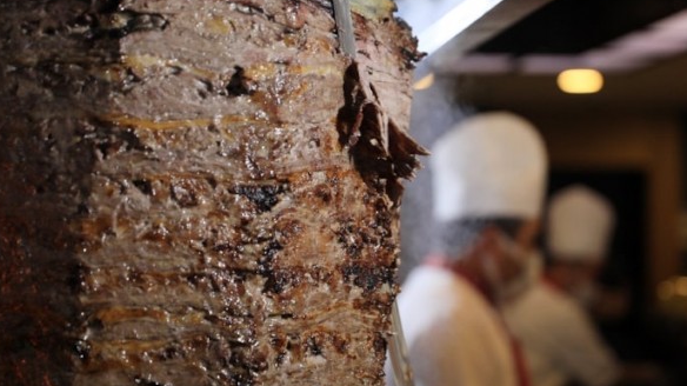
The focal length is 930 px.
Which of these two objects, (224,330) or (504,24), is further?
(504,24)

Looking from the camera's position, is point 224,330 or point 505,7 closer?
point 224,330

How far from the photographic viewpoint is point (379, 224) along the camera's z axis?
1.06 m

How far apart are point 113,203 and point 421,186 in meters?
2.33

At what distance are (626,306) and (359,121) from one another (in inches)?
310

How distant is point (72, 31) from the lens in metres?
0.93

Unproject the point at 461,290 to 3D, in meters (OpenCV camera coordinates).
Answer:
(0.41, 0.34, 3.23)

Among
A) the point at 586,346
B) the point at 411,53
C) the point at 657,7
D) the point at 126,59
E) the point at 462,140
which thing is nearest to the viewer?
the point at 126,59

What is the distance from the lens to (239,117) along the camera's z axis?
3.11 ft

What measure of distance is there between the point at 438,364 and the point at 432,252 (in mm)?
767

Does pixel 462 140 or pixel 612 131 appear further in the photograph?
pixel 612 131

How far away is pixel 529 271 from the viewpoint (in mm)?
4582

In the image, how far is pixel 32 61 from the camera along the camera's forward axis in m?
0.93

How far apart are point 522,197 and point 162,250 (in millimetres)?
2890

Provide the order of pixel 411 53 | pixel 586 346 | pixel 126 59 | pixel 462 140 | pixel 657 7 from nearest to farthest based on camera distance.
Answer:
1. pixel 126 59
2. pixel 411 53
3. pixel 657 7
4. pixel 462 140
5. pixel 586 346

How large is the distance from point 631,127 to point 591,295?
3491 millimetres

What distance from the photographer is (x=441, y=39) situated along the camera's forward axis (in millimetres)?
1289

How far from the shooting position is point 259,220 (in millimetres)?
958

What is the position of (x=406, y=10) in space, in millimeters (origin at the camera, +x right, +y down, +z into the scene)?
(95, -276, 1406)

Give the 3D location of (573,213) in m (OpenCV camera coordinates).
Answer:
(1.68, 0.15, 6.77)

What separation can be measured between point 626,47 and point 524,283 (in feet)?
4.95

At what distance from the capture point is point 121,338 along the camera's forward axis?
3.04 feet

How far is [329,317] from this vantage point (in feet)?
3.33
